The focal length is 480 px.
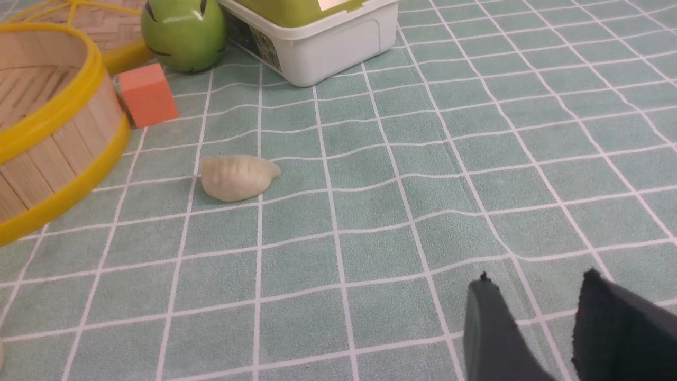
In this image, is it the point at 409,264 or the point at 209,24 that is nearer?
the point at 409,264

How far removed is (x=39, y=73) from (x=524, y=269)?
434mm

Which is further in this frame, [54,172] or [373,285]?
[54,172]

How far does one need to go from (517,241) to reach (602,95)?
18.1 centimetres

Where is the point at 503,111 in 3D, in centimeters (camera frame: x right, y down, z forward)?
(12.2, -6.9, 37.8)

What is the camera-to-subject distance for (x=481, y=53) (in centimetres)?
45.1

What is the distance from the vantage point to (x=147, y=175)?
1.161 ft

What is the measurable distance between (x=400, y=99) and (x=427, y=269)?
18.1 cm

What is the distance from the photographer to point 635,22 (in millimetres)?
471

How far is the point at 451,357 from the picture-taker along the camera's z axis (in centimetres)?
23.1

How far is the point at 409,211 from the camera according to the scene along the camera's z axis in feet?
1.000

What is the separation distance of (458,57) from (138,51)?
12.27 inches

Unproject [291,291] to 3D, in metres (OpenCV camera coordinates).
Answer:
(-0.032, 0.051, 0.268)

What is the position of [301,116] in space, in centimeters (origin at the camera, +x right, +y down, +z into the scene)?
(-3.9, -6.8, 39.4)

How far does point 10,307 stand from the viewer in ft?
0.905

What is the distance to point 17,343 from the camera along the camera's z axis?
25.8 centimetres

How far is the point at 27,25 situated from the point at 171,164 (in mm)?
200

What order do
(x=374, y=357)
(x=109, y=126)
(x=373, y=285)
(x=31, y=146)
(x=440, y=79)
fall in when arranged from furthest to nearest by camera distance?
(x=440, y=79) → (x=109, y=126) → (x=31, y=146) → (x=373, y=285) → (x=374, y=357)

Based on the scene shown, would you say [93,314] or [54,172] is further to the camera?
[54,172]

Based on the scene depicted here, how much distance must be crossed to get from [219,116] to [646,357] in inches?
14.65

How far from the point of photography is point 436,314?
0.817 feet

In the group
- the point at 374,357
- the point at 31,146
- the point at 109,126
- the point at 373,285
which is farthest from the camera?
the point at 109,126

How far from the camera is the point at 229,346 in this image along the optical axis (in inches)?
9.68
